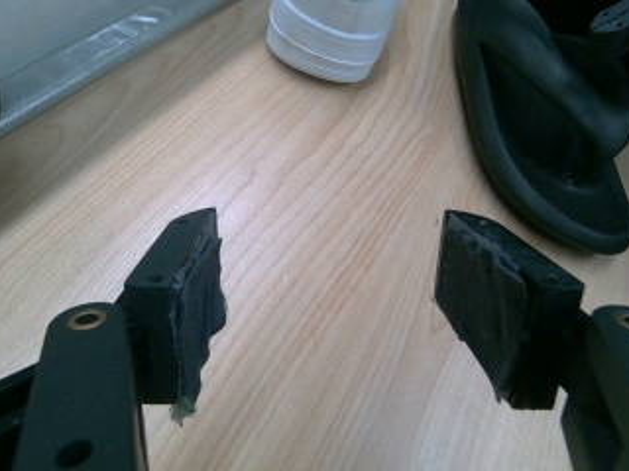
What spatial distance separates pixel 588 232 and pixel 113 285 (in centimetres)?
28.3

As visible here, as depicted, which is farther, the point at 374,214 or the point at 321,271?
the point at 374,214

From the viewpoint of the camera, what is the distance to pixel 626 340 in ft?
0.216

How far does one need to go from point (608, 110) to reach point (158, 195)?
0.294 m

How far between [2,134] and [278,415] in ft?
0.617

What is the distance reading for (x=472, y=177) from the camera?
30.1 centimetres

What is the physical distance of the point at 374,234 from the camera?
0.812 feet

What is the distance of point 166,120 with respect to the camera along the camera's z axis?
0.239 metres

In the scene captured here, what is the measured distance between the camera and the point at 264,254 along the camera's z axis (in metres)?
0.218

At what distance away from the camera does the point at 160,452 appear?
160 millimetres

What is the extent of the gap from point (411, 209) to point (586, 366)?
0.657 ft

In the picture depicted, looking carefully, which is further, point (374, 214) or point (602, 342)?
point (374, 214)

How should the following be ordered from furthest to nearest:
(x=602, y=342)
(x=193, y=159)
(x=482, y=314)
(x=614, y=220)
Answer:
(x=614, y=220) > (x=193, y=159) > (x=482, y=314) > (x=602, y=342)

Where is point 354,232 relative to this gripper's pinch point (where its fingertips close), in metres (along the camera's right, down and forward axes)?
(0.020, -0.004, 0.132)

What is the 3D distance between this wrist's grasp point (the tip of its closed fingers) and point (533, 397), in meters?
0.056

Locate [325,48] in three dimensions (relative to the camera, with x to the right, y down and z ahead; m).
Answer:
(0.006, -0.118, 0.268)

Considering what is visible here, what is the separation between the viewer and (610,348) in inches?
2.55

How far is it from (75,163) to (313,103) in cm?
15.2

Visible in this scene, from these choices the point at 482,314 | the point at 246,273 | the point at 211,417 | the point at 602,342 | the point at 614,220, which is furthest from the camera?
the point at 614,220

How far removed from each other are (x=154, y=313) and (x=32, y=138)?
188 millimetres

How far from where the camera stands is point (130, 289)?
0.233ft

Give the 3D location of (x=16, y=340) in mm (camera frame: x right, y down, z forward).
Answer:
(-119, 42, 161)

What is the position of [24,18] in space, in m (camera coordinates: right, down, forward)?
(-0.168, -0.126, 0.235)

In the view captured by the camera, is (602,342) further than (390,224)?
No

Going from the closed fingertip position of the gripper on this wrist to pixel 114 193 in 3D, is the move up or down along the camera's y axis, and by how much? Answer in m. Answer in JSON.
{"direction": "up", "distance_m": 0.023}

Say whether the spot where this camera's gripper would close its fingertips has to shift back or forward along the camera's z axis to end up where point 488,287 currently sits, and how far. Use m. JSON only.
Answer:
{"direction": "back", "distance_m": 0.025}

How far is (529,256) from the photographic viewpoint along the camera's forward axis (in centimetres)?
8.4
